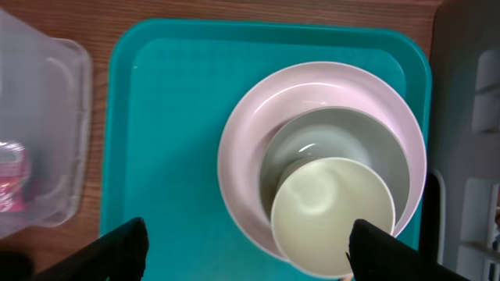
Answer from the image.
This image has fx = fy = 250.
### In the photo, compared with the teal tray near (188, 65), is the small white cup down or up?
down

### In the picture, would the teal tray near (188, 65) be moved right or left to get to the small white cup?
right

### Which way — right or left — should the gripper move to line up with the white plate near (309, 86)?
right

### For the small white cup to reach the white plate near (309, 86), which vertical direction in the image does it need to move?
up

